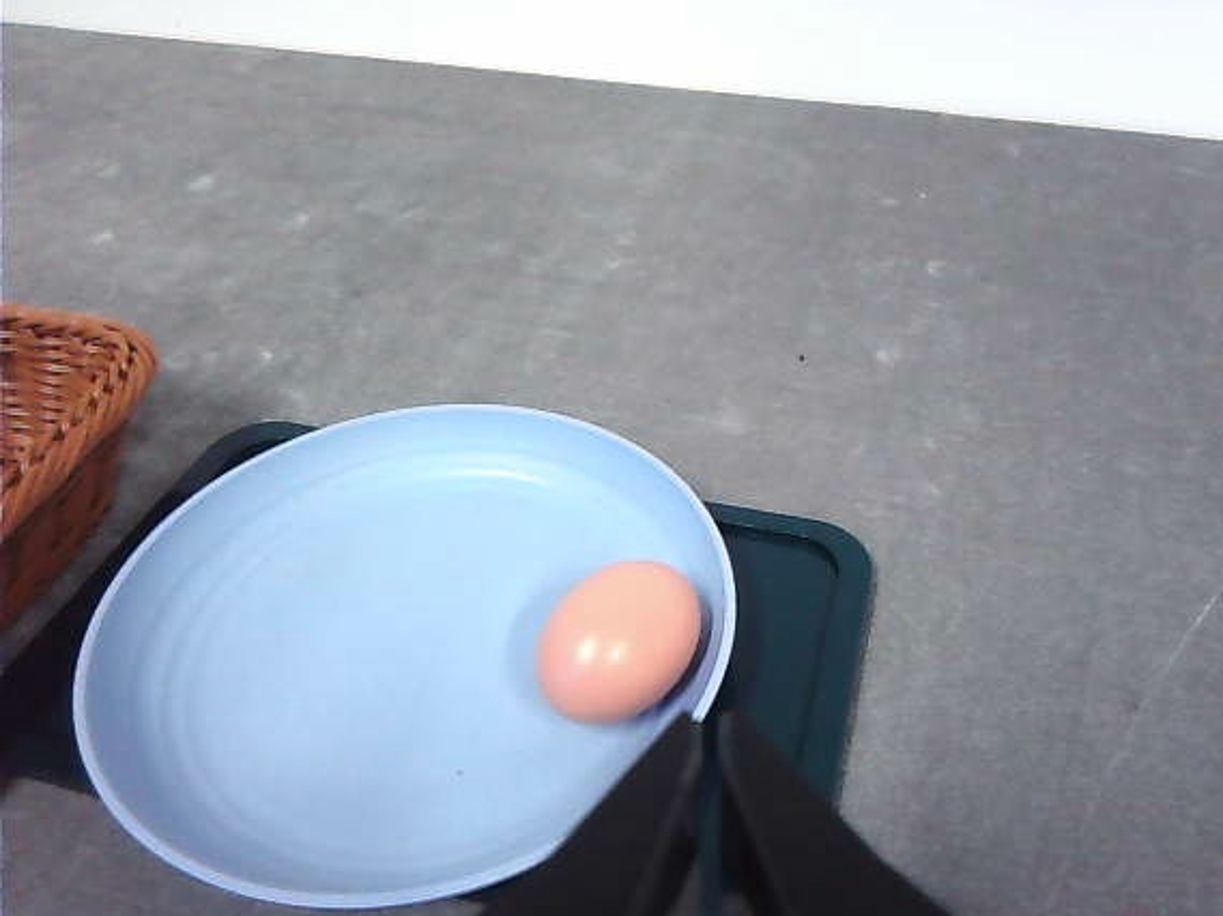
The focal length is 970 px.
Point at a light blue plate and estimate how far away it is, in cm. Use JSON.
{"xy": [317, 723], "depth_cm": 30.7}
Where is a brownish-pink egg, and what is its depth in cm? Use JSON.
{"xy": [617, 639], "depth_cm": 28.5}
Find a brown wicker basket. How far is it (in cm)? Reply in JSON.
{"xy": [78, 370], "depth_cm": 36.8}
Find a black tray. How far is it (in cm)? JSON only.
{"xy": [804, 573], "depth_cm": 35.7}
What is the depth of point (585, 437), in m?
0.370
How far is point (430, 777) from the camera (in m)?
0.294
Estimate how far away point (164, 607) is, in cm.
32.1
